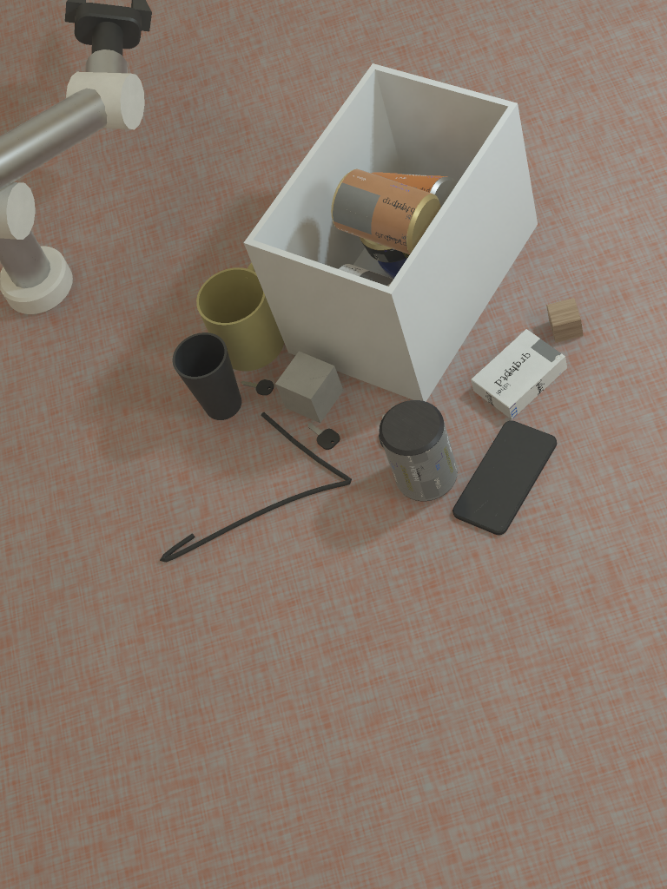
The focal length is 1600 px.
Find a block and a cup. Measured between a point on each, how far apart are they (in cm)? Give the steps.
Block: pixel (564, 320), depth: about 191.4 cm
Cup: pixel (208, 374), depth: about 189.4 cm
Gap in the image plane: about 43.0 cm
Depth gap = 191.4 - 189.4 = 2.0 cm
Total distance = sqrt(gap in the image plane^2 + depth gap^2) = sqrt(43.0^2 + 2.0^2) = 43.0 cm
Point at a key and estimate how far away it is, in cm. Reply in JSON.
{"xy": [326, 437], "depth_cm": 193.7}
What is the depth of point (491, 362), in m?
1.915
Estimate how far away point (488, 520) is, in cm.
182.1
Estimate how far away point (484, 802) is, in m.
1.653
